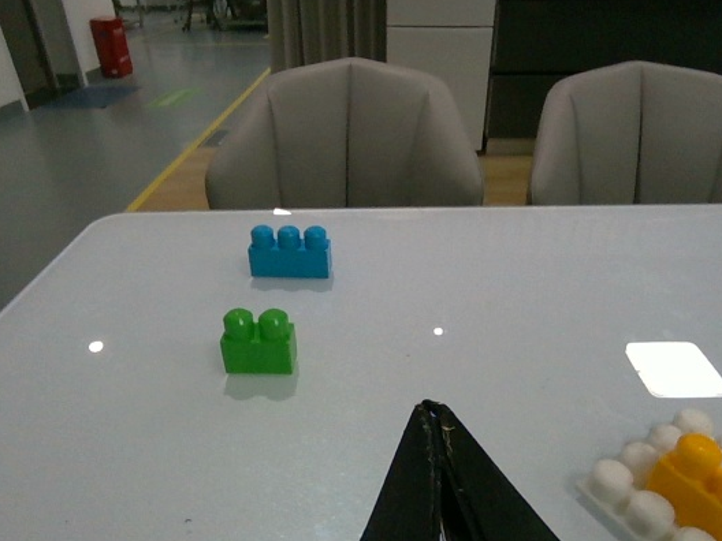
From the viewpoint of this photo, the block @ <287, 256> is 65.0 cm away.
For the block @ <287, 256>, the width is 6.2 cm.
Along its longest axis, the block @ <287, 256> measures 9.9 cm.
